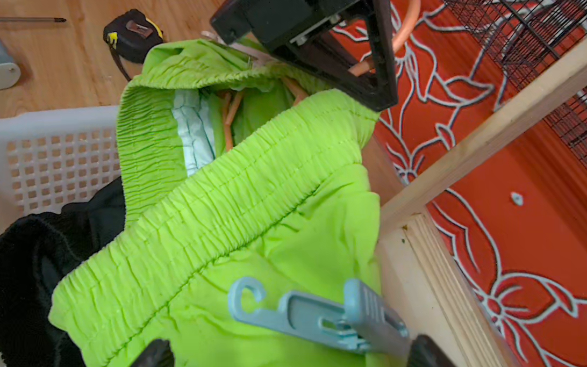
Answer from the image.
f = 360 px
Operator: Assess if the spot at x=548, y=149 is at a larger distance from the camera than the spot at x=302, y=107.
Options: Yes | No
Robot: Yes
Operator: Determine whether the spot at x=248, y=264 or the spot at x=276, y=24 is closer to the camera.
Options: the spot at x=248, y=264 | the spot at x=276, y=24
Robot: the spot at x=276, y=24
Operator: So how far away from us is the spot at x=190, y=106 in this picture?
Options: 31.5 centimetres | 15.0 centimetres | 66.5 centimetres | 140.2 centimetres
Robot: 31.5 centimetres
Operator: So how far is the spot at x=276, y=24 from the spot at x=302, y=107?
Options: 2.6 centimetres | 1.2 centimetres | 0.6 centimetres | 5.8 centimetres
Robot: 5.8 centimetres
